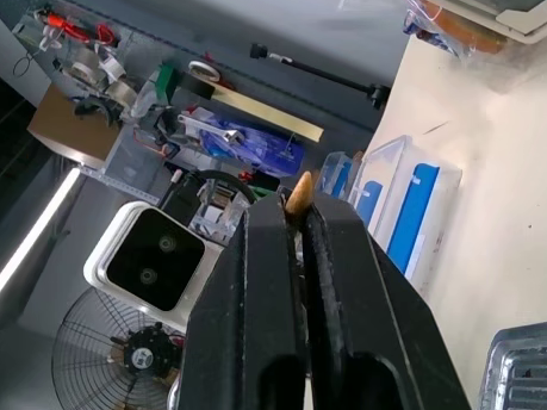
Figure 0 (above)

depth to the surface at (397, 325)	6.4 cm.
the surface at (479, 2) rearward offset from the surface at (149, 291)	13.3 cm.
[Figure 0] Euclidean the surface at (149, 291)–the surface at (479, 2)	32.9 cm.
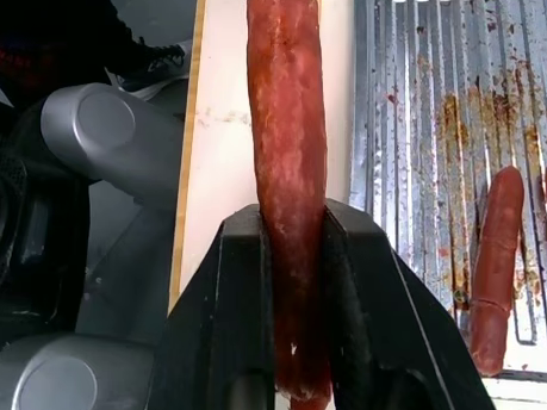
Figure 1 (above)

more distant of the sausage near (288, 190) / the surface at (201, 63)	The surface at (201, 63).
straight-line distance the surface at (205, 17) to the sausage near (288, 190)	24.5 cm.
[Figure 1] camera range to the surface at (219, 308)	6.4 cm.
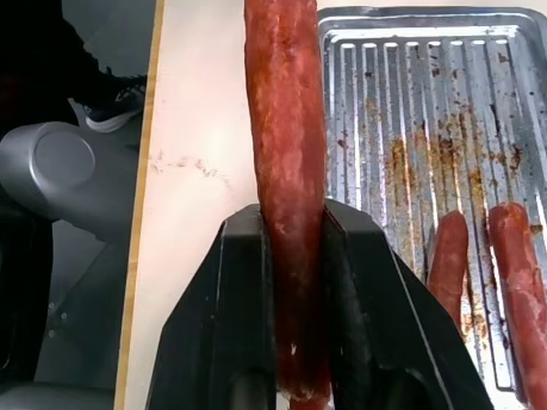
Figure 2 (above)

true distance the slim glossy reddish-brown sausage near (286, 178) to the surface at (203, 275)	2.5 cm.
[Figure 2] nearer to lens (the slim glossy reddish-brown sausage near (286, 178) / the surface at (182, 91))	The slim glossy reddish-brown sausage near (286, 178).
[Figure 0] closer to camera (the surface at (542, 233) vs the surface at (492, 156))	The surface at (542, 233).
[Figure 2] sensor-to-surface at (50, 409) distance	33.8 cm.
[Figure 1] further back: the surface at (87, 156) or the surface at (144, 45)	The surface at (144, 45).
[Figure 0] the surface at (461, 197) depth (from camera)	46.9 cm.
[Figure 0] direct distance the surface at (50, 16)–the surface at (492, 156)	136.0 cm.
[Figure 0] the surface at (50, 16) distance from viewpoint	135.5 cm.
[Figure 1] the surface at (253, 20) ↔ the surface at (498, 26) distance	21.2 cm.
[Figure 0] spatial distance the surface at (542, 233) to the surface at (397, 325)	31.9 cm.
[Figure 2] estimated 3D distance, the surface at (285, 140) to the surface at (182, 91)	21.3 cm.
